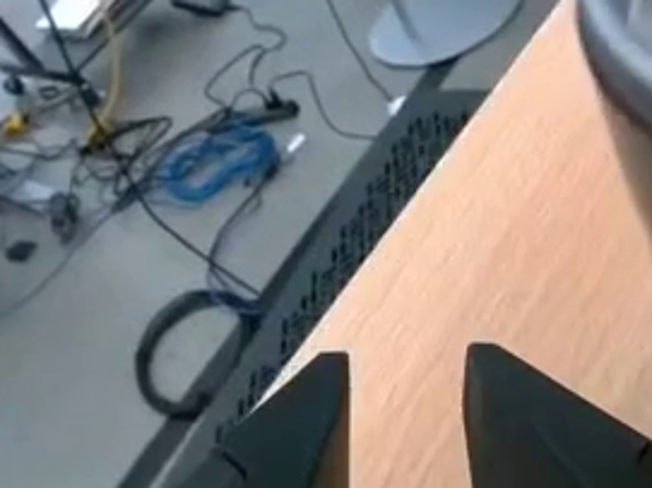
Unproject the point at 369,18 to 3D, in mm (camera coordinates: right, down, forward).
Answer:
(120, -619, 2135)

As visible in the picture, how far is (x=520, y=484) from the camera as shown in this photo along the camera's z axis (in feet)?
0.274

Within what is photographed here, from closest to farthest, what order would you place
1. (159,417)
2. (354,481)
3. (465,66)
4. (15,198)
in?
(354,481) < (159,417) < (465,66) < (15,198)

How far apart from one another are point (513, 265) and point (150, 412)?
143.2 cm

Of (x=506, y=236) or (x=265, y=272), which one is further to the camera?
(x=265, y=272)

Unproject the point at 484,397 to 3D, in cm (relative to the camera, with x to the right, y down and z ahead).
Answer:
(1.9, 1.9, 9.5)

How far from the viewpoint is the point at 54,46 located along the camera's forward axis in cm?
278.9

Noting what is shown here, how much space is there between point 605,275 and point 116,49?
272.4 centimetres

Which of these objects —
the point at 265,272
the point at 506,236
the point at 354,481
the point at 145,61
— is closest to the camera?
the point at 354,481

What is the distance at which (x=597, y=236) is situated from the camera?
6.41 inches

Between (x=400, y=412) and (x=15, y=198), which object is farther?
(x=15, y=198)

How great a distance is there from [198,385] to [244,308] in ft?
0.589

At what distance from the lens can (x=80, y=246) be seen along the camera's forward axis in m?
2.020

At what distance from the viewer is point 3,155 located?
258.6cm

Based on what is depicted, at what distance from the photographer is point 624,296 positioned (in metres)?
0.150

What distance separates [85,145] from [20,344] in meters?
0.750

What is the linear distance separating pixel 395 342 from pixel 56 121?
2.607 metres

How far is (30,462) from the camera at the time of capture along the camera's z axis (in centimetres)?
158.3

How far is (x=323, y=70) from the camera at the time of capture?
2057mm

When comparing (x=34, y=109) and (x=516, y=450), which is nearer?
(x=516, y=450)

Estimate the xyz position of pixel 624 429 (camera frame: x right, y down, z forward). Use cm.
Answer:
(2.9, 1.8, 7.6)

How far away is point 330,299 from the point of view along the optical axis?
661 millimetres
